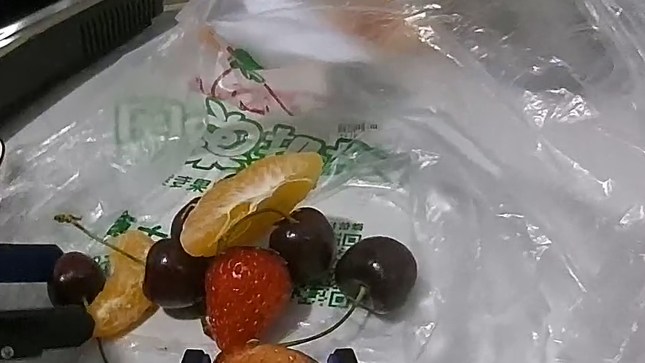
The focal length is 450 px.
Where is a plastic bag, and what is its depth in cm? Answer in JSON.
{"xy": [543, 126], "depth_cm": 13.1}
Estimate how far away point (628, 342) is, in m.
0.094
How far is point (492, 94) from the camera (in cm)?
14.3
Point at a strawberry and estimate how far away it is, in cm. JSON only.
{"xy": [247, 281], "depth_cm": 15.3}
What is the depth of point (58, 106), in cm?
39.9
